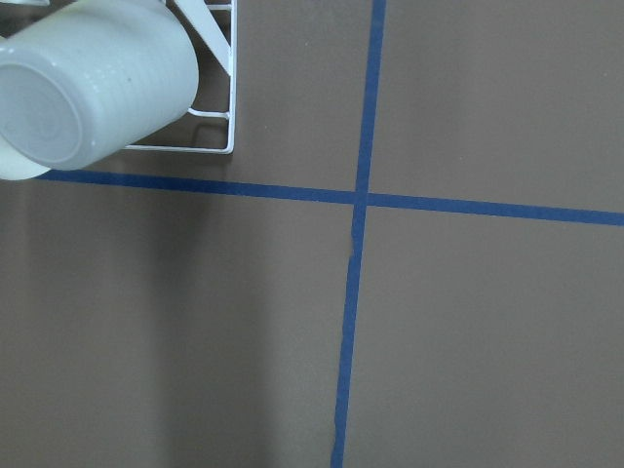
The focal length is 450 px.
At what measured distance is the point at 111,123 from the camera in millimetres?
198

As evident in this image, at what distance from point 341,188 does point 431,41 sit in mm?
128

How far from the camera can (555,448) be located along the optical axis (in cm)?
35.9

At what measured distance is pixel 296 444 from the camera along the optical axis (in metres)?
0.36

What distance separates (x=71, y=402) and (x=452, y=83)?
0.39 m

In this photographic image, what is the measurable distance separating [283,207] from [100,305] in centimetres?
16.4

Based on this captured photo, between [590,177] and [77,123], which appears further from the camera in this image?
[590,177]

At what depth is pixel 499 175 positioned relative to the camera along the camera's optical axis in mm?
342

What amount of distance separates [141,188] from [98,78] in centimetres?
16.7

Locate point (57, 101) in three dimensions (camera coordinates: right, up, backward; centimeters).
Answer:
(-10.4, 5.3, -18.3)

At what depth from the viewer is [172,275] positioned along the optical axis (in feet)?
1.16

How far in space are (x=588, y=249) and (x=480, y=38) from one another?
0.18m

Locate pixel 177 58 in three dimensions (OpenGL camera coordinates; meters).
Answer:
(-0.070, 0.091, -0.234)

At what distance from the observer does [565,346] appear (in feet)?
1.16

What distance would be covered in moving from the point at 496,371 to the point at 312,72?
0.27m

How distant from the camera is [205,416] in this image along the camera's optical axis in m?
0.36

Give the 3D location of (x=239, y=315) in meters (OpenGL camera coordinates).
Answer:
(-0.058, -0.065, -0.355)

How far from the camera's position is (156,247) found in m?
0.35

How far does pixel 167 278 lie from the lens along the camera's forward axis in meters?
0.35

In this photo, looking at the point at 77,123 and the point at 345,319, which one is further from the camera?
the point at 345,319
